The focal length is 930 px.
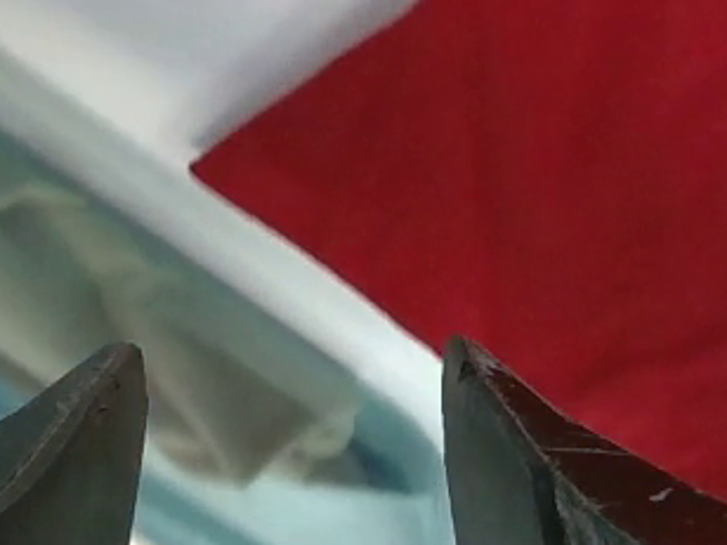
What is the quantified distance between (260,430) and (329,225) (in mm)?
52

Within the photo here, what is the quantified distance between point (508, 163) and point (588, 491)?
12.4cm

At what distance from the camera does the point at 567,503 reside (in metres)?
0.09

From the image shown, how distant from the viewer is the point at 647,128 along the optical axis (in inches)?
7.48

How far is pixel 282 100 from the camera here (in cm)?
20.3

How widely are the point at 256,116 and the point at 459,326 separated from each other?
0.08m

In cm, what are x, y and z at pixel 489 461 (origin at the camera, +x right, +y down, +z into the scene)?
(1.5, 2.2, 11.2)

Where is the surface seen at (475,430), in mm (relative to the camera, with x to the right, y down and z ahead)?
(14, 20, 120)

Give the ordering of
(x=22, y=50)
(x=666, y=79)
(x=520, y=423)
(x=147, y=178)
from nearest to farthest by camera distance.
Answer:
(x=520, y=423), (x=666, y=79), (x=22, y=50), (x=147, y=178)

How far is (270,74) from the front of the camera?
0.653 ft

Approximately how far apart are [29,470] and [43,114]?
15.0cm

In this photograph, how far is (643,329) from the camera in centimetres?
22.7

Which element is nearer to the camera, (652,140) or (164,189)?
(652,140)

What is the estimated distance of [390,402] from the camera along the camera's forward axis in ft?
0.88

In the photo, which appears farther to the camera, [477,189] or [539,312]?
[539,312]

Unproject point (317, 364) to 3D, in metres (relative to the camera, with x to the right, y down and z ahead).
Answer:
(-0.013, 0.025, 0.252)

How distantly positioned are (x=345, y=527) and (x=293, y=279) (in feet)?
0.26

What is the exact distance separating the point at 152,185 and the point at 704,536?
178 mm

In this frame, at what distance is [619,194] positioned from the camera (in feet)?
0.67

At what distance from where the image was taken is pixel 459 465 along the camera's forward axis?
0.434 feet

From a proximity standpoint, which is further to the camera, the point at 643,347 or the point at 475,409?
the point at 643,347

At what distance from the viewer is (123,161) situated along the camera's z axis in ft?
0.74

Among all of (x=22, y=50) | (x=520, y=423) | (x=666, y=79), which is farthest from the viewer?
(x=22, y=50)
